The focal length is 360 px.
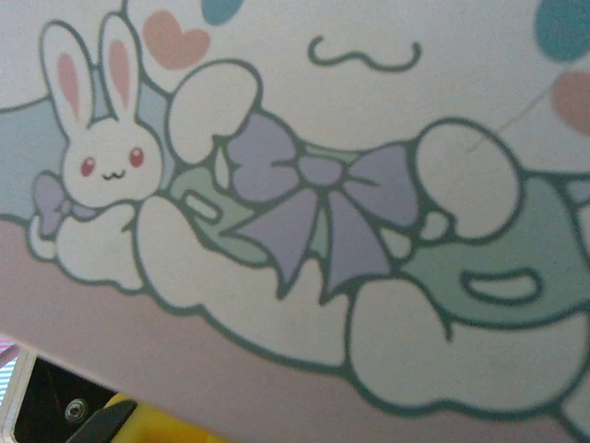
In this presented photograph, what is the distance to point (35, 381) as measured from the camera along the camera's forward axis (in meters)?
0.15

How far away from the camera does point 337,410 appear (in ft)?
0.17

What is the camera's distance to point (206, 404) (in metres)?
0.06

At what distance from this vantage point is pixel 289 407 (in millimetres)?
53

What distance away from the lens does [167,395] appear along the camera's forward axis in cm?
5.6

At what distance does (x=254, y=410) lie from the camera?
54 millimetres
